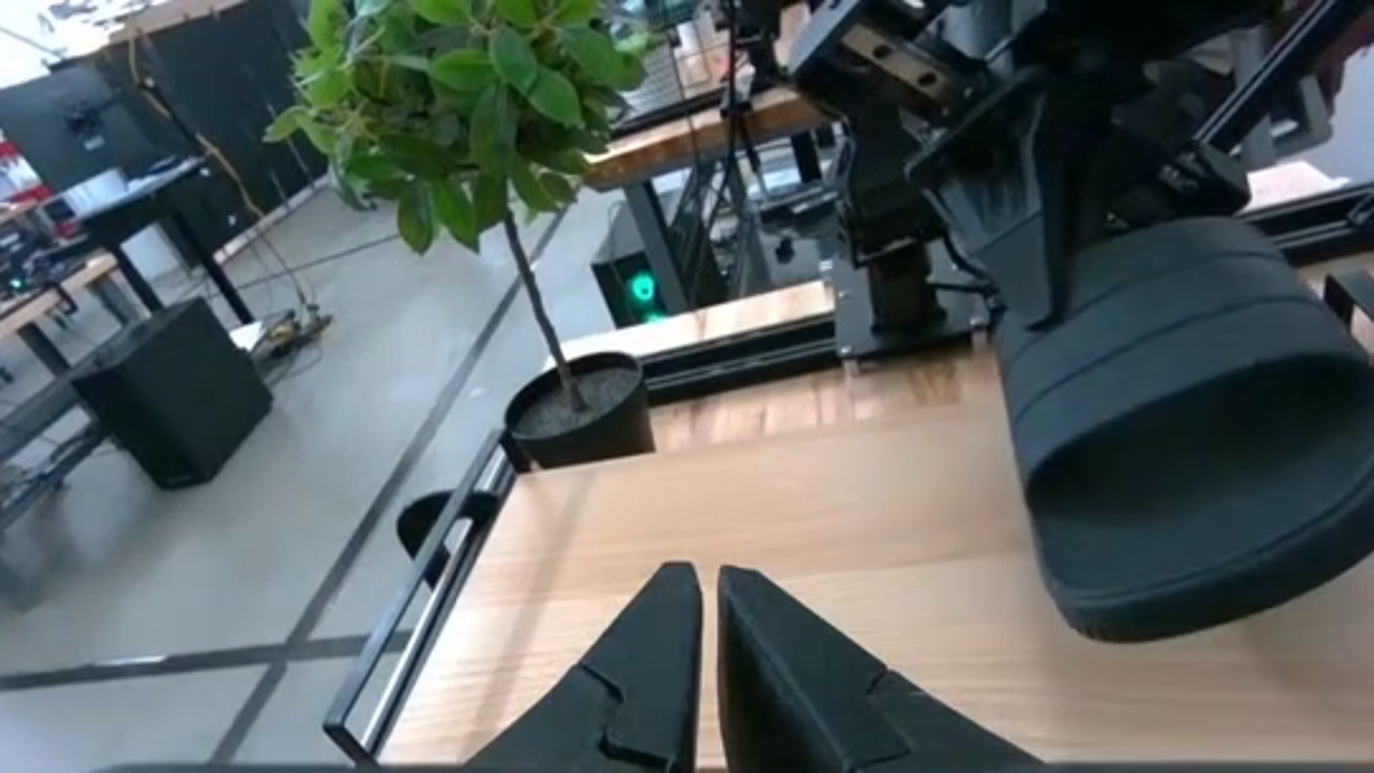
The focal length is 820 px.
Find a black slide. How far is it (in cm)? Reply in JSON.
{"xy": [1223, 467], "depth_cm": 22.4}
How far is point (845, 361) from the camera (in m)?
0.725
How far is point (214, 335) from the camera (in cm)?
340.7
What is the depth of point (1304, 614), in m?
0.256
